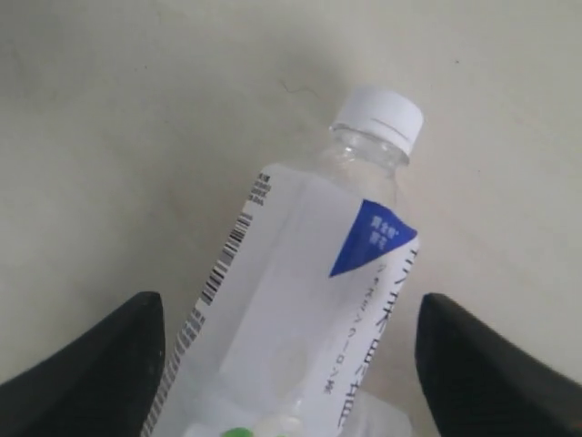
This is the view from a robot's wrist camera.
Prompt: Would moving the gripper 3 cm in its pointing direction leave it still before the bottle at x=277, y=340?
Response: No

